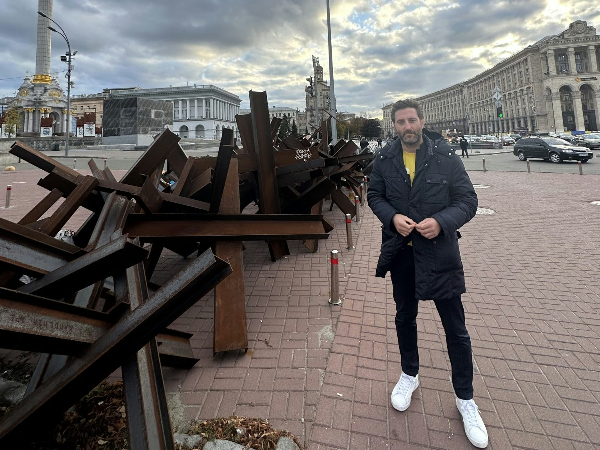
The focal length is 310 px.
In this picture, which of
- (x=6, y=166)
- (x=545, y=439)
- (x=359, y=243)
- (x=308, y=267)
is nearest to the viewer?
(x=545, y=439)

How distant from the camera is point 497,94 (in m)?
30.0

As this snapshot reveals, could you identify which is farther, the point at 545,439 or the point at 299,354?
the point at 299,354

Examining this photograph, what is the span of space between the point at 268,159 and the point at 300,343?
2.62 meters

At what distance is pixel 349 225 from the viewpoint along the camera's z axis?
631 cm

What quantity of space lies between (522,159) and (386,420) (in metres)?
29.9

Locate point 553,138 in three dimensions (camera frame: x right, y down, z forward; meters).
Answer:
(19.64, -6.70, 24.02)

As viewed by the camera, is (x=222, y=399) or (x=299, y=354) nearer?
(x=222, y=399)

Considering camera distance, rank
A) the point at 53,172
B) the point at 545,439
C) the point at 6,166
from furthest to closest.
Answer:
the point at 6,166, the point at 53,172, the point at 545,439

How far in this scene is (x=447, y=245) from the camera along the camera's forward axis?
2.11 metres

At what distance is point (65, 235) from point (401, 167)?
3916mm

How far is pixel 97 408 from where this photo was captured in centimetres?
227

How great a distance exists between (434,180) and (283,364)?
6.75ft

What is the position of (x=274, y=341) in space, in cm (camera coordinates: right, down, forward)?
(-27, 121, 322)

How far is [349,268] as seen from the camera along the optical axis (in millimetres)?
5301

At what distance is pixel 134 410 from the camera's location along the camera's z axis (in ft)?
5.23

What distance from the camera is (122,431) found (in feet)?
6.75

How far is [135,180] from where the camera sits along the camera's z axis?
3.77 meters

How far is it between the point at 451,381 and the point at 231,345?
6.41 ft

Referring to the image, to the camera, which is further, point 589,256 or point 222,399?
point 589,256

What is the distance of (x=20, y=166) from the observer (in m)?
28.6

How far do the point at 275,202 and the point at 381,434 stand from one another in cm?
322

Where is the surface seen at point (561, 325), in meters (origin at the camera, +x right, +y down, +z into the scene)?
(2.88, 1.11, 3.41)
